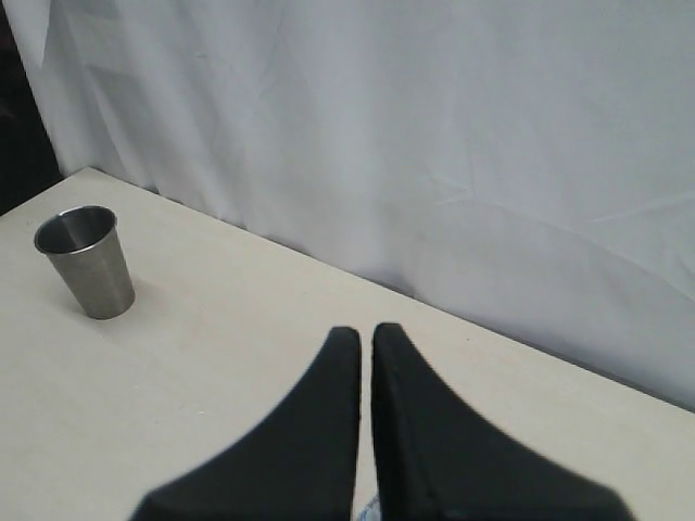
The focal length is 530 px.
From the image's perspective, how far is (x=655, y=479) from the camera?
0.512 meters

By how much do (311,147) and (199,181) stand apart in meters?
0.250

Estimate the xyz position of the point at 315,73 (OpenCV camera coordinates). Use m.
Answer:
(-0.034, -0.183, 0.591)

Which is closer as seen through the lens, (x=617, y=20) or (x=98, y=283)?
(x=617, y=20)

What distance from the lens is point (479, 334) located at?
0.652m

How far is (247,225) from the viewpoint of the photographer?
82.9 cm

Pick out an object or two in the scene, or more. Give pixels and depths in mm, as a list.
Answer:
- cup (86,262): 631 mm

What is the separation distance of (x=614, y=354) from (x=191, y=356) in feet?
1.601

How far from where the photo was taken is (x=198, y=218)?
33.58 inches

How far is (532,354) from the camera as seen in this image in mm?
628

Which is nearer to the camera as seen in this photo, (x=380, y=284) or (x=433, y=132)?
(x=433, y=132)

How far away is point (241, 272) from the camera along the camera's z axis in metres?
0.753

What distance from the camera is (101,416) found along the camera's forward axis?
58.3 cm

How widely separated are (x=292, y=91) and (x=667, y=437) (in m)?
0.542

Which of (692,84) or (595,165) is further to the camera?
(595,165)

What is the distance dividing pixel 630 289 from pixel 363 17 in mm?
381

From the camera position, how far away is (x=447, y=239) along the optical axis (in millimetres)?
633

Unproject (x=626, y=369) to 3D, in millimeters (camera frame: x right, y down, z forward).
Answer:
(317, 148, 613)
